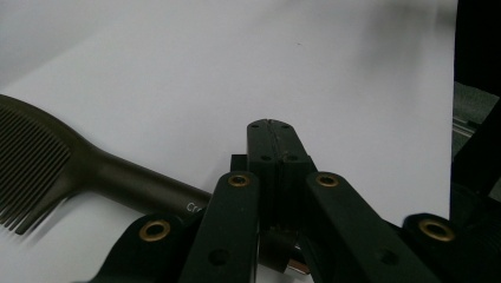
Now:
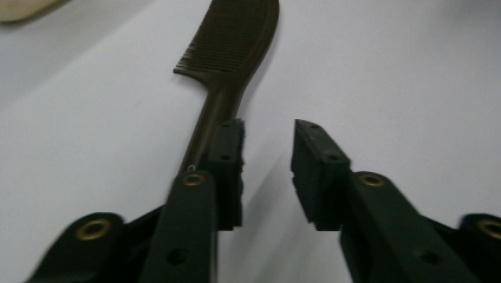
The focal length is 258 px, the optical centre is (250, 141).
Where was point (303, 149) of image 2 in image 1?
on the gripper
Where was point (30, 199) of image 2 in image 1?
out of view
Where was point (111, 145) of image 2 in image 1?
out of view
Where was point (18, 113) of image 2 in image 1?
out of view
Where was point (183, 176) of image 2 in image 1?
on the gripper
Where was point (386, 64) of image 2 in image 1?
[307, 114]
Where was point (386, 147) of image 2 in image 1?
hidden
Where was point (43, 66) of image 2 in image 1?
out of view
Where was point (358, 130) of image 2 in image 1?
hidden
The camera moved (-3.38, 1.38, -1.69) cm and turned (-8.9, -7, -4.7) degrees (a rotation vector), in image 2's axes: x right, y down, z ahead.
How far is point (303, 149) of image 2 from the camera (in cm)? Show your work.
Same point in image 1: it moves with the camera, so can't triangulate
Depth by eye ≈ 8.8 cm
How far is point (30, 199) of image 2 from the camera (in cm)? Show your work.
Same point in image 1: out of view, so can't triangulate
Depth by eye ≈ 12.4 cm
